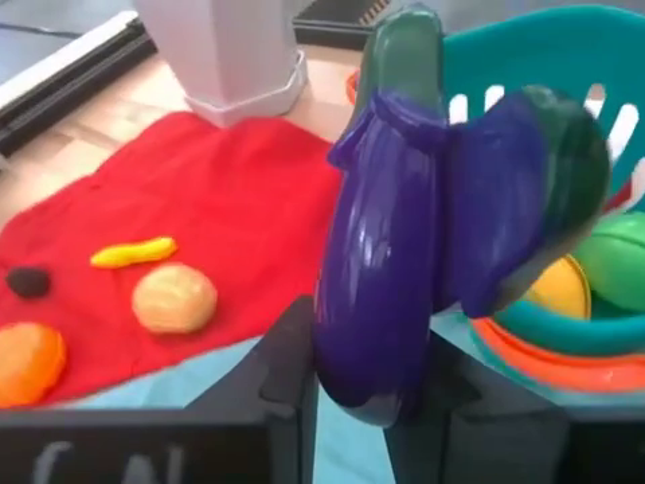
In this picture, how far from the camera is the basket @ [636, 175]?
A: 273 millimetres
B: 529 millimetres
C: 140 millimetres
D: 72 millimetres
A

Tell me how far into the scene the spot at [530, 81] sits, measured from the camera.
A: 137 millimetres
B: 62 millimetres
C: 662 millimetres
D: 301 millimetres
D

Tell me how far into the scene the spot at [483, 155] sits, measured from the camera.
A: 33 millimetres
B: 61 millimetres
B

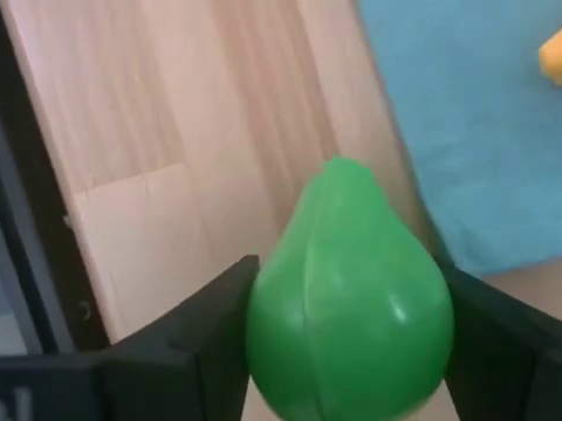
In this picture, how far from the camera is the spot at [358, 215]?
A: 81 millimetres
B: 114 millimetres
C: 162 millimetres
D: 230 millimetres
A

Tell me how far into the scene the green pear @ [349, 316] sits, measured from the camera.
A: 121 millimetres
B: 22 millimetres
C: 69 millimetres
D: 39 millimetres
C

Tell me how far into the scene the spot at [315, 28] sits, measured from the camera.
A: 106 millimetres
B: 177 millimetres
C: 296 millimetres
A

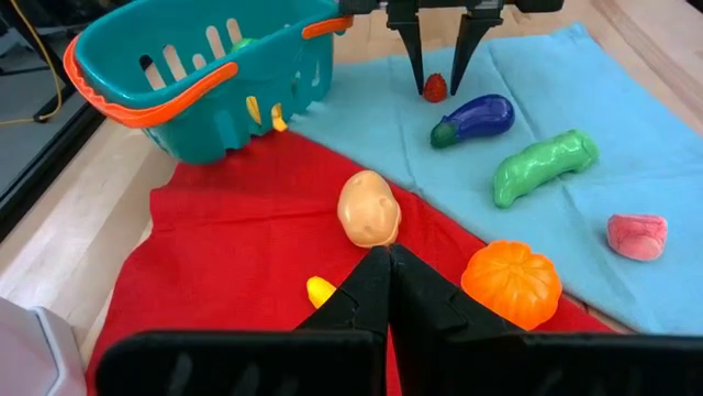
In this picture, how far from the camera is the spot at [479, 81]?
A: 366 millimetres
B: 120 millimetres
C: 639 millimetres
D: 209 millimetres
A

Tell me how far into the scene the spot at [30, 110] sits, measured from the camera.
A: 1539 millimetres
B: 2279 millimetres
B

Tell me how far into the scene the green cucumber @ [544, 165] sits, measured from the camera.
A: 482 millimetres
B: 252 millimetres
B

